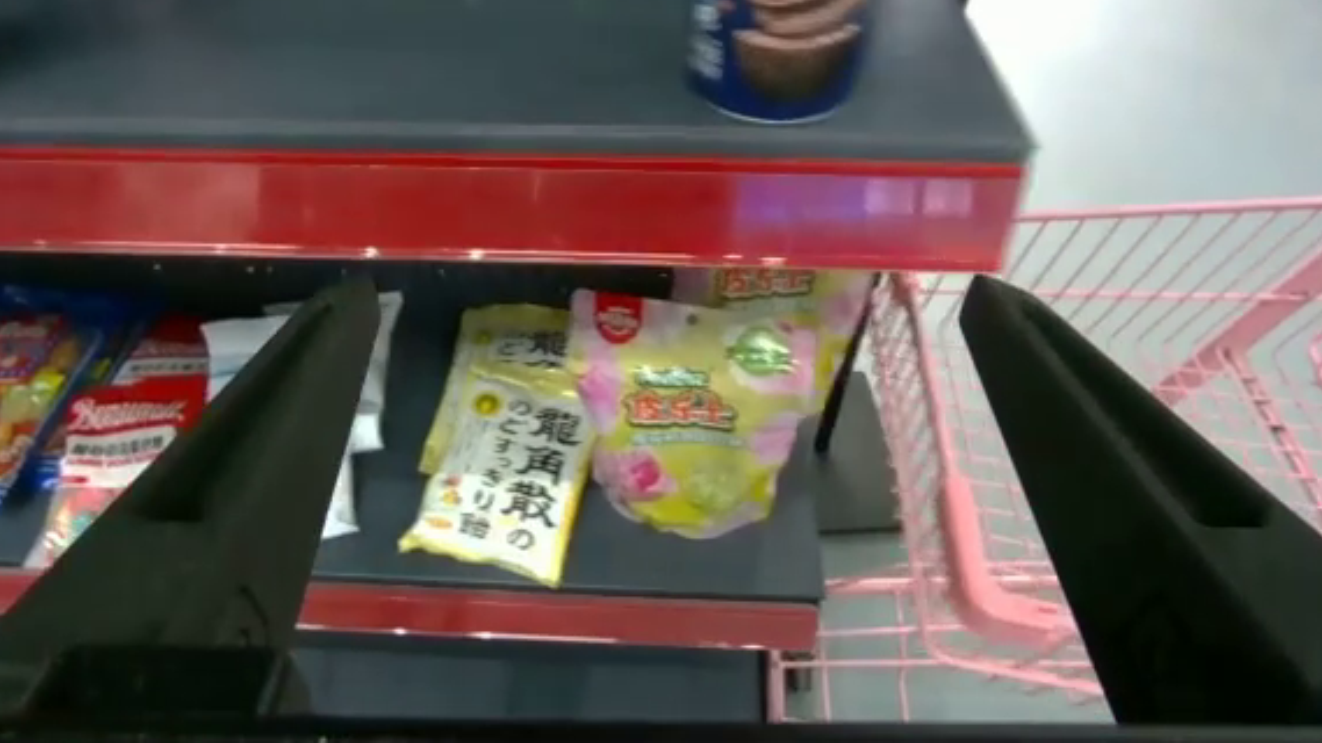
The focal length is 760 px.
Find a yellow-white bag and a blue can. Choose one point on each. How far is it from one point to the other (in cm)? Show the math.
Yellow-white bag: pixel (507, 477), depth ≈ 62.0 cm
Blue can: pixel (786, 3), depth ≈ 24.2 cm
Offset across the image ≈ 26.5 cm
Depth offset = 62.0 − 24.2 = 37.8 cm
Total distance = √(offset across the image² + depth offset²) = √(26.5² + 37.8²) = 46.2 cm
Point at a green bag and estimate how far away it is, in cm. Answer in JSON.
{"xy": [716, 421], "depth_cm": 52.8}
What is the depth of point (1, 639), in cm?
6.4
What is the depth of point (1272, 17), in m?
2.261
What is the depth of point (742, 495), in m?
0.575
